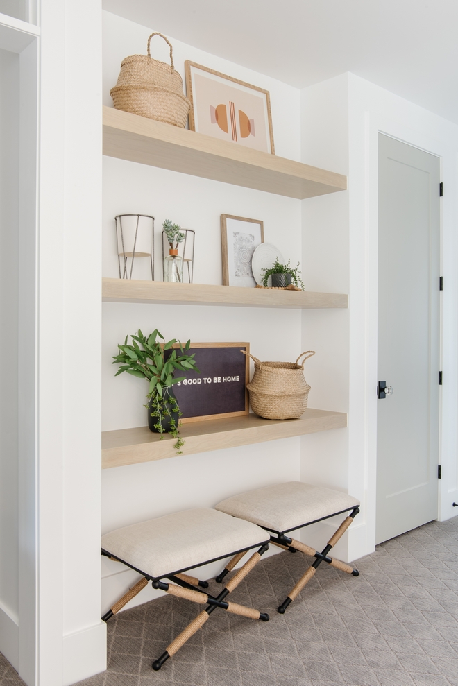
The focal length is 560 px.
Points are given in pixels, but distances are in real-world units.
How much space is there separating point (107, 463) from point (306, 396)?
1.14 metres

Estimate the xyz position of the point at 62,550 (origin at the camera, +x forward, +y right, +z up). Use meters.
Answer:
(1.83, -0.55, -0.68)

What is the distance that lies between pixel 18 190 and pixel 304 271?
170 centimetres

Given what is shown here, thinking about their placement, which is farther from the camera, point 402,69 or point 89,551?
point 402,69

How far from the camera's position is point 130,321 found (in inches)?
95.2

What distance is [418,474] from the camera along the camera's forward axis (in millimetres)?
3391

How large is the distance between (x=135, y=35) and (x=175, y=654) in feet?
8.27

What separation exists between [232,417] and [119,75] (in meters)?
1.60

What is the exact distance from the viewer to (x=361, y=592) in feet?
8.38

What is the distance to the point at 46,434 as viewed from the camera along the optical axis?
70.6 inches

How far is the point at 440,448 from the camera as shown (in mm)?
3561

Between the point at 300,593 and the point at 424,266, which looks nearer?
the point at 300,593

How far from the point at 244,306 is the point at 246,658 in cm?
156

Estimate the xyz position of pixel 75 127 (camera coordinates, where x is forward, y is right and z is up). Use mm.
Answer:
(1861, -514, 721)

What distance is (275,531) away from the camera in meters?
2.30

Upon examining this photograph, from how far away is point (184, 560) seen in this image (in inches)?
75.7

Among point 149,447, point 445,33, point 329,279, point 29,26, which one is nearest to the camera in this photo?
point 29,26

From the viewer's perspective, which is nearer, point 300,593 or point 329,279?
point 300,593

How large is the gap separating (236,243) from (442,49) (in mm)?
1337

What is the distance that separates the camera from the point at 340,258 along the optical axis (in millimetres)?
2963

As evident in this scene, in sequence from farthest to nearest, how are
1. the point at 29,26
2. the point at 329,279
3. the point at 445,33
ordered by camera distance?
1. the point at 329,279
2. the point at 445,33
3. the point at 29,26

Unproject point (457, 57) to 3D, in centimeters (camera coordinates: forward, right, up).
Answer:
(273, 112, 140)

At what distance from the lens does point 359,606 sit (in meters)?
2.42
